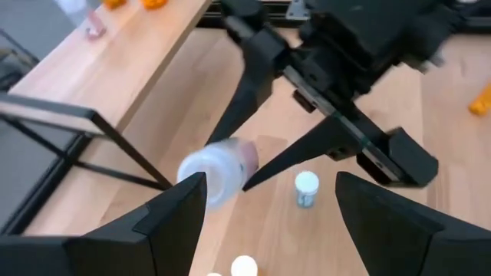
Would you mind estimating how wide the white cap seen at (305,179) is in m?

approximately 0.025 metres

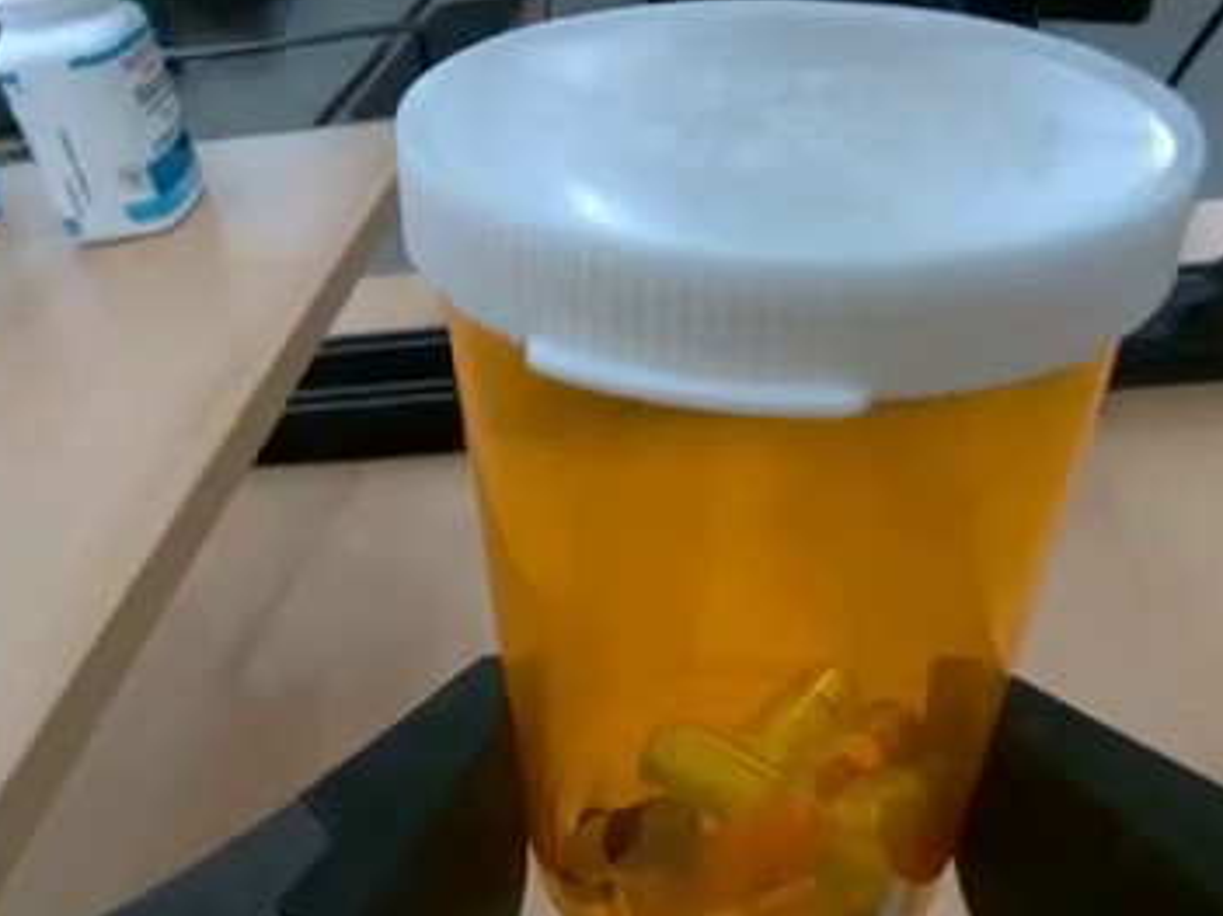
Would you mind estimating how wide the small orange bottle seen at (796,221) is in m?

approximately 0.040 metres

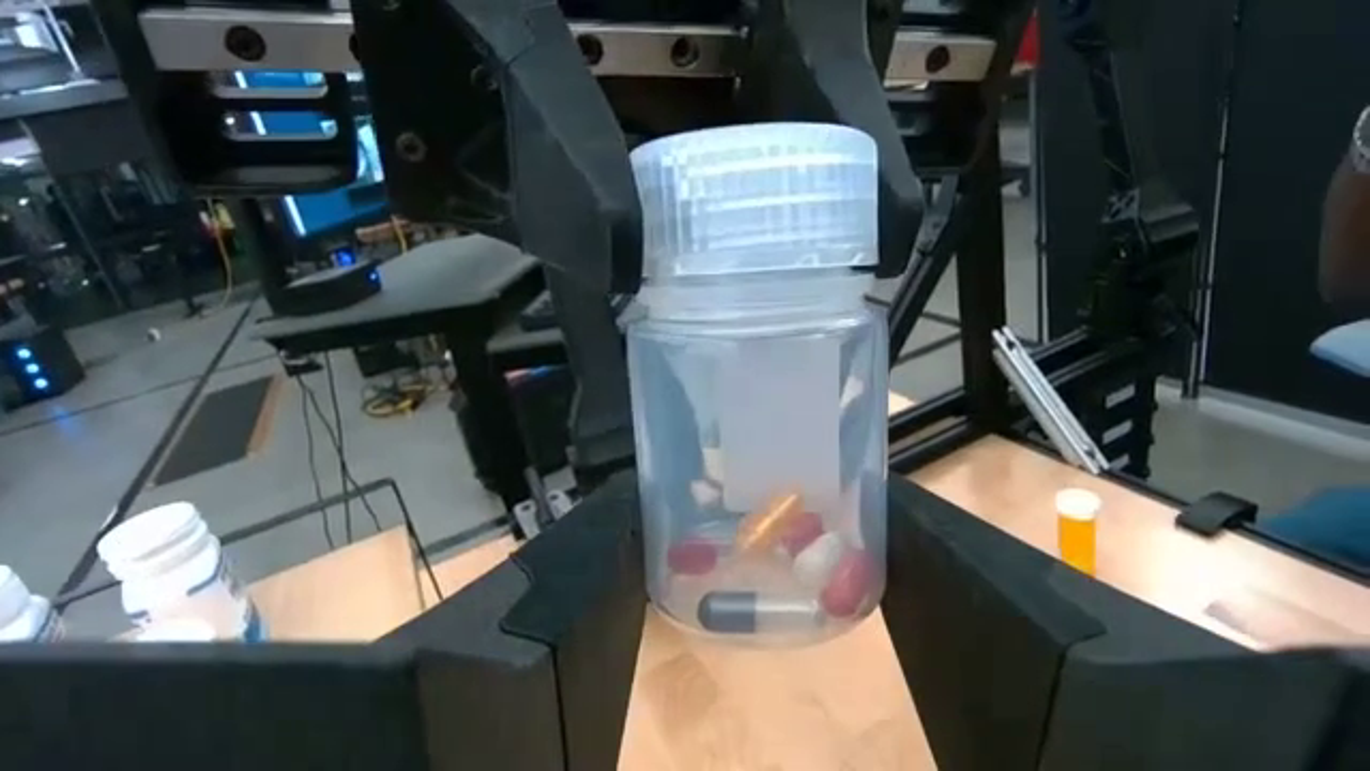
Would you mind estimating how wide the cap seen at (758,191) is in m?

approximately 0.016 metres

